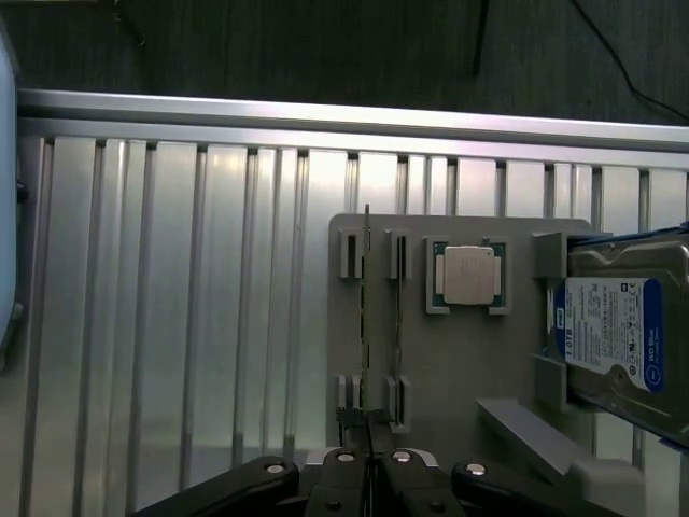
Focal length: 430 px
The square silver CPU at (468, 275) sits 0.315 m from the camera.
The vector from the square silver CPU at (468, 275) to the spot at pixel (455, 324) has a length of 0.041 m.
The straight-line distance between the hard drive at (619, 334) and the slatted alu table at (162, 324) is 0.312 m.
Depth-wise, of the spot at pixel (373, 16) and the hard drive at (619, 334), the nearer is the hard drive at (619, 334).
The estimated depth of the ram at (397, 324) from the camera is 0.318 m.
From the lens, the spot at pixel (141, 191) is about 0.330 m away.
The depth at the slatted alu table at (162, 324) is 0.327 m.
The estimated depth of the spot at pixel (521, 369) from the camera is 0.328 m.
